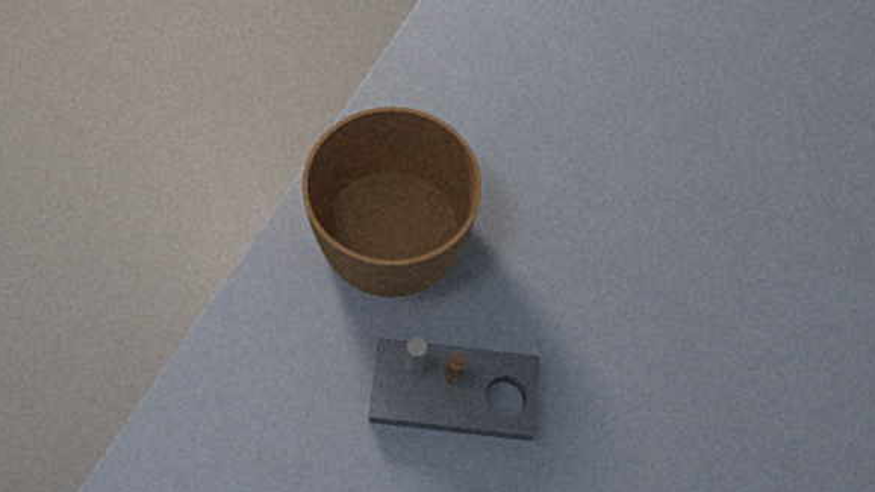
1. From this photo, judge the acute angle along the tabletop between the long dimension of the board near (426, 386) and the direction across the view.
5°
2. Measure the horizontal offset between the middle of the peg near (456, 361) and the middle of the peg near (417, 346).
1.1in
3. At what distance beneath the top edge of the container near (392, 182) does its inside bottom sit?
3.1in
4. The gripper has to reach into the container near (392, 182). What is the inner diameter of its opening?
4.8in
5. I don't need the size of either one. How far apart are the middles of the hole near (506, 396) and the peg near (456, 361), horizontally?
1.6in
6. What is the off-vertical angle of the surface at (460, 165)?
4°
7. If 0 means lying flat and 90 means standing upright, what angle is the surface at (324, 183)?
84°
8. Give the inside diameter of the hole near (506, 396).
1.2in
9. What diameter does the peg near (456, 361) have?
0.5in
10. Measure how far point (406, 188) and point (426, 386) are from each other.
6.8in
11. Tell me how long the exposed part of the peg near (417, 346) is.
1.8in
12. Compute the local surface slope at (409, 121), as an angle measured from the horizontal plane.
88°
